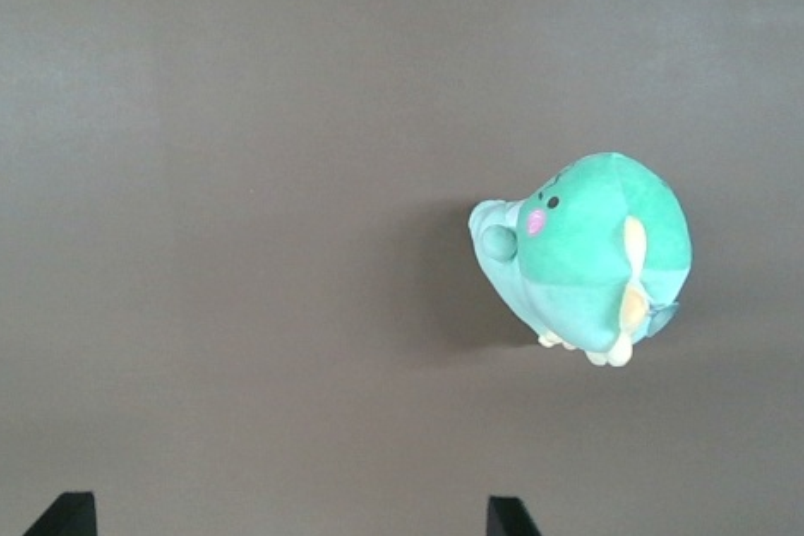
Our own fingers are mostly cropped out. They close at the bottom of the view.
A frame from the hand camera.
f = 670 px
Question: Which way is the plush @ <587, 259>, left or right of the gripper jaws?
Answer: right

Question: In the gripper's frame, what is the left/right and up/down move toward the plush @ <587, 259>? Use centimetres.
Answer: right: 16 cm, then up: 4 cm

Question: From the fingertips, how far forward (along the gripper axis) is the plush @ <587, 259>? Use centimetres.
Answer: about 23 cm

